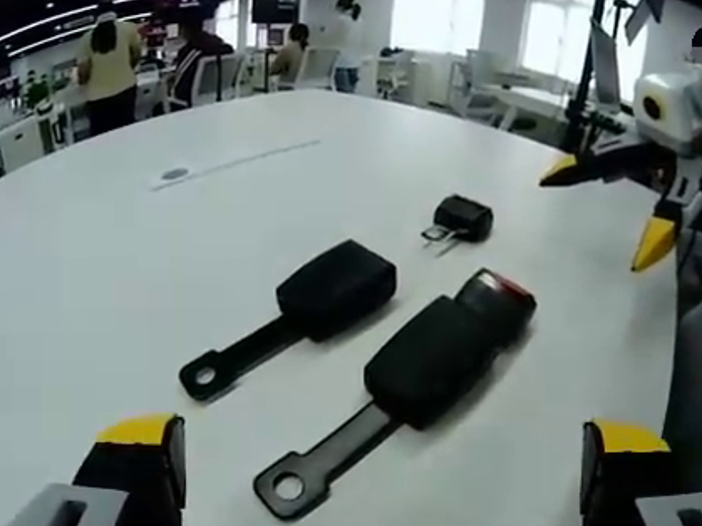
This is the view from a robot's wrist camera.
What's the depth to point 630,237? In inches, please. Somewhere near 14.0 inches.
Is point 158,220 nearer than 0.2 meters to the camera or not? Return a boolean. false
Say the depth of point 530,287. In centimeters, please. 27.4 centimeters.
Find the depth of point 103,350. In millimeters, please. About 205 millimeters from the camera.
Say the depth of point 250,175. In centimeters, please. Roughly 45.0 centimeters.
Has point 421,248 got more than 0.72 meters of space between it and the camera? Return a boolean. false
